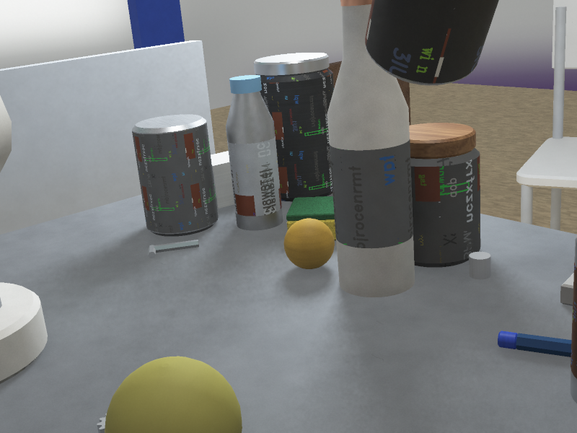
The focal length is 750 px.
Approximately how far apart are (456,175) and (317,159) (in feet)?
0.80

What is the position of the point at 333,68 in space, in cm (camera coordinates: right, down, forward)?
(16.4, -53.6, 271.9)

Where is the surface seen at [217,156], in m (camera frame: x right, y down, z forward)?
(-0.080, -0.067, 0.846)

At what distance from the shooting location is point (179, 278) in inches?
25.21

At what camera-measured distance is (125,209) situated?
85.1cm

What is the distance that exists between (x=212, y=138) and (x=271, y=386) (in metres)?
0.66

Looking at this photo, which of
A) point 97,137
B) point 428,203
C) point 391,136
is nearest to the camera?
point 391,136

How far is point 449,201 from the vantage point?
23.23 inches

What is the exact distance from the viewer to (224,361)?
49.5 centimetres

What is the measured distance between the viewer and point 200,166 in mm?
733

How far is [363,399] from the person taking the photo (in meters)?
0.44

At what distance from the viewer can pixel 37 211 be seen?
36.34 inches

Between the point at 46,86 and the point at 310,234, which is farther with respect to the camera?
the point at 46,86

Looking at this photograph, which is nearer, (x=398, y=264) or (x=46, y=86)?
(x=398, y=264)

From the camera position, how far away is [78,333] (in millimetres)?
554

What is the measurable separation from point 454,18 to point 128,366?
0.991 feet

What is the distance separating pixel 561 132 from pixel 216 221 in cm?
160.4
